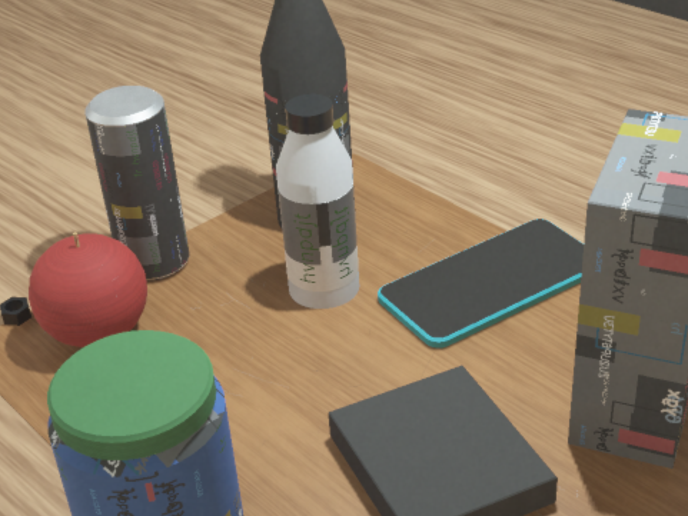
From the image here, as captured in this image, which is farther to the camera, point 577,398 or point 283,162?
point 283,162

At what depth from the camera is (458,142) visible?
0.956 m

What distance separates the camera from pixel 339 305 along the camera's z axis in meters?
0.781

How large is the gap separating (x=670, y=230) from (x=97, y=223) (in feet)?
1.585

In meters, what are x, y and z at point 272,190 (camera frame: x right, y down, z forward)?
(-0.057, -0.054, 0.908)

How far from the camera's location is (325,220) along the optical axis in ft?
2.421

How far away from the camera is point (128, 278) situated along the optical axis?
2.397 feet

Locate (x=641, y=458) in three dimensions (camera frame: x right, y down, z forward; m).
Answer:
(0.169, 0.114, 0.645)

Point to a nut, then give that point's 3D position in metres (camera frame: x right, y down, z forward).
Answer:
(15, 310), at (-0.228, 0.037, 0.781)

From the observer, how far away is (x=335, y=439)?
66.9cm

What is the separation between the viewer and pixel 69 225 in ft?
2.908

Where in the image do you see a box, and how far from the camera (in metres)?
[441,460], 0.628 metres

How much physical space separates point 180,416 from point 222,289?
11.95 inches

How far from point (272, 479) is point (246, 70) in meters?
0.538

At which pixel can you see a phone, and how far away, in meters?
(485, 283), 0.779 meters

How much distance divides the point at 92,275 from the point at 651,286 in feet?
1.134

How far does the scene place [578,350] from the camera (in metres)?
0.619

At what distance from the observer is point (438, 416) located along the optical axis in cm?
65.7
